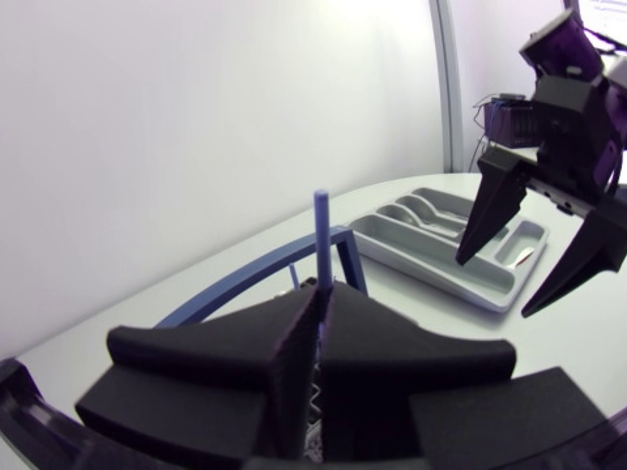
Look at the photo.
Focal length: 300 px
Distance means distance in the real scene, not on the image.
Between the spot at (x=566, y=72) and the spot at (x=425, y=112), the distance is 1127mm.
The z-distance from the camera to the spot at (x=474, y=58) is 1333mm.
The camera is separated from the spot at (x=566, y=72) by 130mm.
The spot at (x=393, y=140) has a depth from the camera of 1051mm.
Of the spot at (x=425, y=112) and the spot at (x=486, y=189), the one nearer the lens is the spot at (x=486, y=189).
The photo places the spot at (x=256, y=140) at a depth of 713mm.
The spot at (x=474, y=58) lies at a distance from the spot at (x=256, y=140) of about 1490mm.
